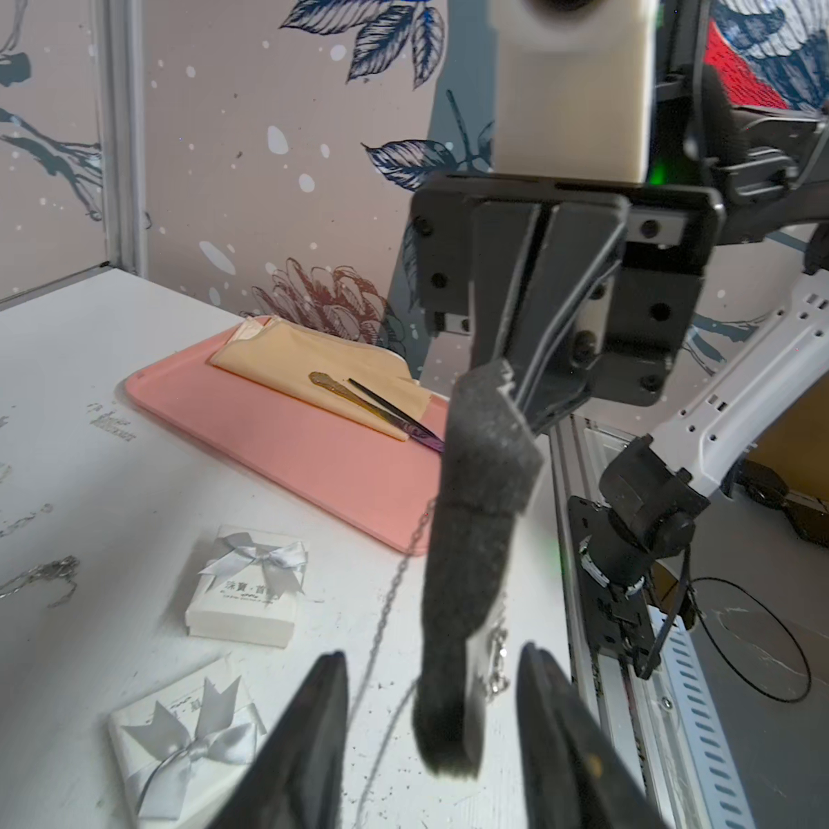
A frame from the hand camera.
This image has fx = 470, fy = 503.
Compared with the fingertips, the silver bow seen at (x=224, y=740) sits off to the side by 123 mm left.
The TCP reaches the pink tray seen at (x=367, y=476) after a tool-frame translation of 71 mm left, 213 mm down and 369 mm forward.
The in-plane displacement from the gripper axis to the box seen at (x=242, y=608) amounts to 133 mm left and 181 mm down.
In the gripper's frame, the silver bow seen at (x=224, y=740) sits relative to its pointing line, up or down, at 204 mm down.
